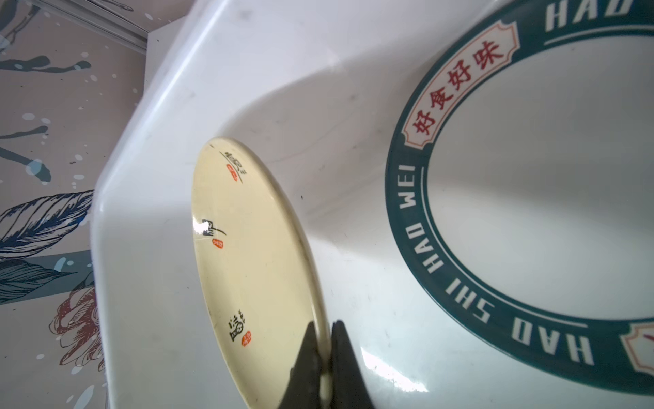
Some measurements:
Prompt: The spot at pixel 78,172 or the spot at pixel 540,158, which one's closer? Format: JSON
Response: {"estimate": "spot at pixel 540,158"}

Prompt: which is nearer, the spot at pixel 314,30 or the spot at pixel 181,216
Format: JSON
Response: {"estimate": "spot at pixel 314,30"}

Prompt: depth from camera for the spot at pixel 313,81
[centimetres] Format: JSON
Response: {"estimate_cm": 13.4}

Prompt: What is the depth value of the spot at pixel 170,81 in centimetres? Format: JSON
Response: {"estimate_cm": 10.8}

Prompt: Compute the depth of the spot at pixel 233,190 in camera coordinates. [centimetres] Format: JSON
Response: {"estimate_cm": 13.7}

